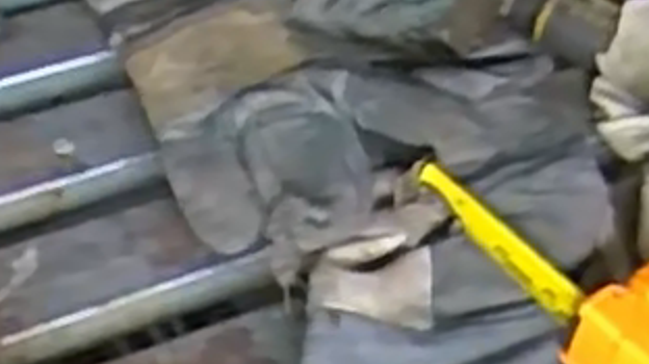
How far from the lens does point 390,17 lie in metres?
0.63

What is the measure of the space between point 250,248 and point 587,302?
138mm

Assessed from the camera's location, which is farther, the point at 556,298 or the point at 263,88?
the point at 263,88

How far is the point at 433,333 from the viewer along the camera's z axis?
0.55m

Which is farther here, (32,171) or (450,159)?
(32,171)

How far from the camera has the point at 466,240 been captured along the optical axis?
57.8 centimetres

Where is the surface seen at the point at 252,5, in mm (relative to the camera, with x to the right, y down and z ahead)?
(-33, -82, 659)

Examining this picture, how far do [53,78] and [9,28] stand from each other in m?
0.04

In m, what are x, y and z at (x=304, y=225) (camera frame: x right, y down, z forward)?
(-0.008, 0.017, 0.568)

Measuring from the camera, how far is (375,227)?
577mm

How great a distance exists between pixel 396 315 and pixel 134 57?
194 millimetres

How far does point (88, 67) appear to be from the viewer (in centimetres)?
67.8

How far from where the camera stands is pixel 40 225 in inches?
24.31

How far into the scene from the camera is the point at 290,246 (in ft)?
1.87

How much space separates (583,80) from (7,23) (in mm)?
283

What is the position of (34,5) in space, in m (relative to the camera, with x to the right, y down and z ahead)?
(-0.147, -0.090, 0.719)

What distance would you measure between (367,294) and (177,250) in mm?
90

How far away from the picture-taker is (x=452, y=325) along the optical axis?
1.832 ft

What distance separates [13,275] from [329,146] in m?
0.14

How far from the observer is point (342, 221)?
57.4 cm
